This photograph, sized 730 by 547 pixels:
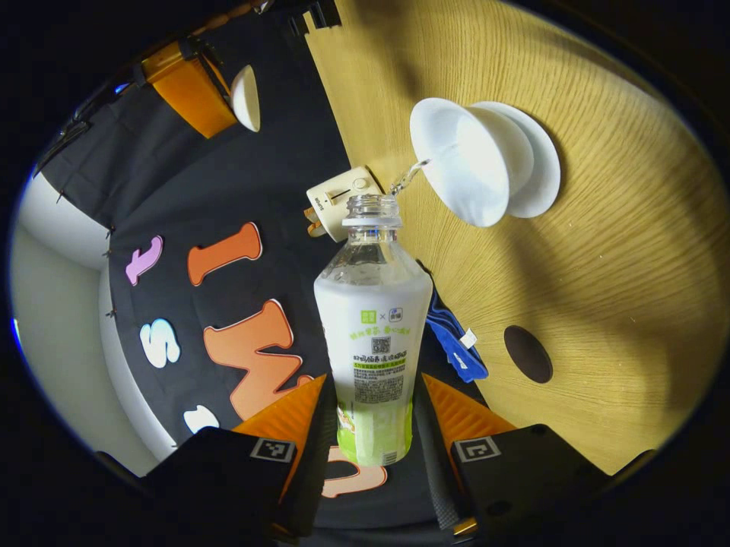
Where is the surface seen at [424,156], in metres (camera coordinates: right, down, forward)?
(0.038, -0.085, 0.137)

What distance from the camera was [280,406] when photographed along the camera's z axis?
3.83 inches

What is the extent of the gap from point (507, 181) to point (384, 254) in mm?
64

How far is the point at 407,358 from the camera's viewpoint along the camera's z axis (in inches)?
4.07

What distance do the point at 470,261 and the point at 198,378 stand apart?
0.806 m

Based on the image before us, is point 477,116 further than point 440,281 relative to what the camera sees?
No

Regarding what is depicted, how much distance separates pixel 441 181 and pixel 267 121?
639mm

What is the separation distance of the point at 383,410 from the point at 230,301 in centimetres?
65.5

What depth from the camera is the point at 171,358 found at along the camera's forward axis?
583 millimetres

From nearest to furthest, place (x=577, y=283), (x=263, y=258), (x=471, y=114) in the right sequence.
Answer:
(x=471, y=114)
(x=577, y=283)
(x=263, y=258)

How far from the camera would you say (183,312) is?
2.057 feet

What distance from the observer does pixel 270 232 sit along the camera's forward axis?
61.8 cm

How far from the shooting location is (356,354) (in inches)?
3.86

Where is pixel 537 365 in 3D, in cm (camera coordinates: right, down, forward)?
(21.2, 12.8, 22.2)

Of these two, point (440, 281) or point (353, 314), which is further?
point (440, 281)

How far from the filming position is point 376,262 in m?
0.100

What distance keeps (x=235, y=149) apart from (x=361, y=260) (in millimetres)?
678

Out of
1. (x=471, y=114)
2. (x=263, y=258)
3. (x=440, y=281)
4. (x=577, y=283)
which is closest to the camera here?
(x=471, y=114)

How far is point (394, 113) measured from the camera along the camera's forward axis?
9.28 inches

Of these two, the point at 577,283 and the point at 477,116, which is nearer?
the point at 477,116

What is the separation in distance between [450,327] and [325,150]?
586mm

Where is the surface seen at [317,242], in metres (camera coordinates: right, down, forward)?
(-0.130, -0.096, 0.653)

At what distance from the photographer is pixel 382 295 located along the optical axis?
0.291 ft
